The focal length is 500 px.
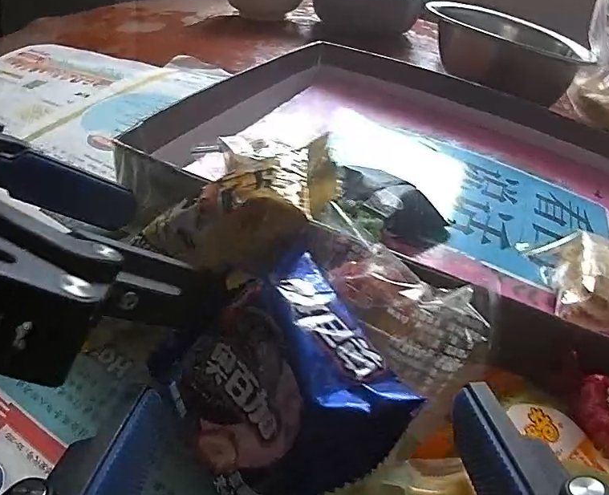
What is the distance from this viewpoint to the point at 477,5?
47.39 inches

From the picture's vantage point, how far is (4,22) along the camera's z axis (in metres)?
1.05

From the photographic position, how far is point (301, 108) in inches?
12.61

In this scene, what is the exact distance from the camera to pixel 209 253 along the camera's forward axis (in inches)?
5.56

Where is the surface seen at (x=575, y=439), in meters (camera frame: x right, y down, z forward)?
(0.084, 0.059, 0.127)

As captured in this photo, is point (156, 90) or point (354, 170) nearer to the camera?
point (354, 170)

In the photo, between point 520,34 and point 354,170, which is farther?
point 520,34

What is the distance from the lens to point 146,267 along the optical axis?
0.12m

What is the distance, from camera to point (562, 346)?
0.15 meters

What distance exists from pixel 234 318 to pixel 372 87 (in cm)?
28.3

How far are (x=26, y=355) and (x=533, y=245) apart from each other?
0.23 m

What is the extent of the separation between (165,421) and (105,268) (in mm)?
40

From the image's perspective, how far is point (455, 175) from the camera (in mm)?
276

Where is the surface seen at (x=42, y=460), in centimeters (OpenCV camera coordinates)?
(-8.2, 6.6, 12.8)

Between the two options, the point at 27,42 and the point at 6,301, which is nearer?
the point at 6,301

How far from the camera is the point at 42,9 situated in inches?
38.29

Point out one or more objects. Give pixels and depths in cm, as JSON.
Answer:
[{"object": "blue biscuit pack", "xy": [286, 382], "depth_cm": 11.3}]

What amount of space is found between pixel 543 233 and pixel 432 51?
0.39 metres
